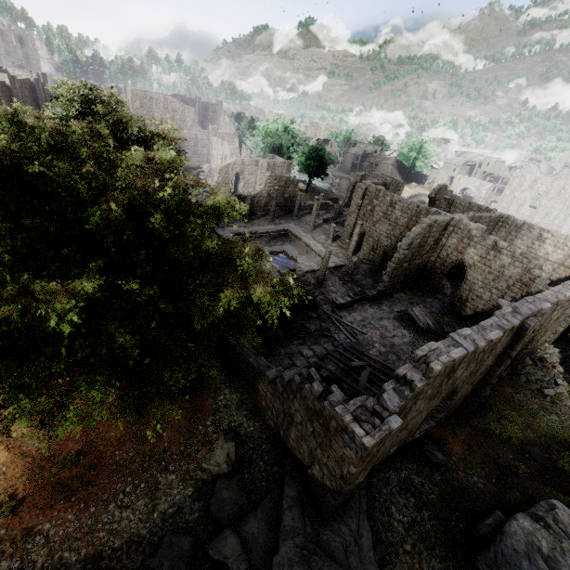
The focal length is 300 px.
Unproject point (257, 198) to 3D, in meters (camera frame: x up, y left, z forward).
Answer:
(10.68, 3.35, 36.35)

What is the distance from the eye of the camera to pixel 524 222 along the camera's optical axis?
92.9ft

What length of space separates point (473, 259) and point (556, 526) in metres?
17.9

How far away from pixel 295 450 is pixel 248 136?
6902cm

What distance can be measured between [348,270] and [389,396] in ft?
60.1

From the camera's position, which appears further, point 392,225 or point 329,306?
point 392,225

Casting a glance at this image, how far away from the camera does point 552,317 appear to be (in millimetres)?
16618

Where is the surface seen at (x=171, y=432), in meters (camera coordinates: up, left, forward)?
(-6.50, 5.03, 13.19)

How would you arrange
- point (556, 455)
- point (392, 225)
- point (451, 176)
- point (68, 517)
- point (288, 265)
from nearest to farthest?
point (68, 517), point (556, 455), point (288, 265), point (392, 225), point (451, 176)

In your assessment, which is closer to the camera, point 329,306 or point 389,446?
point 389,446

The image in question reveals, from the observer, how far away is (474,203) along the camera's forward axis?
31558mm

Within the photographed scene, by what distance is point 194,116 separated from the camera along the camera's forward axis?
56378 millimetres

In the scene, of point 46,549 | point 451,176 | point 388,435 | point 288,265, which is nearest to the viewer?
point 388,435

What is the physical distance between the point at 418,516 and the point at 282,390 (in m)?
6.97

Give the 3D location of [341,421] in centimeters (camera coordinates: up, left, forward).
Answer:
(-388, -161, 853)

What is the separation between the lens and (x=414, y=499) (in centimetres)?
1198

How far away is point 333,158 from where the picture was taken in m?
54.5

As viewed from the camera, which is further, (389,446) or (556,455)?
(556,455)

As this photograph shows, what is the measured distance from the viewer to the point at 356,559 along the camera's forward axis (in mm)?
9751

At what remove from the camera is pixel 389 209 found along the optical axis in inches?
1156

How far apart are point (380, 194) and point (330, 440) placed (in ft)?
86.2

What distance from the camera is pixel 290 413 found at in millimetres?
11936

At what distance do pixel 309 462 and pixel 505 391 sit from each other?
13.9 meters
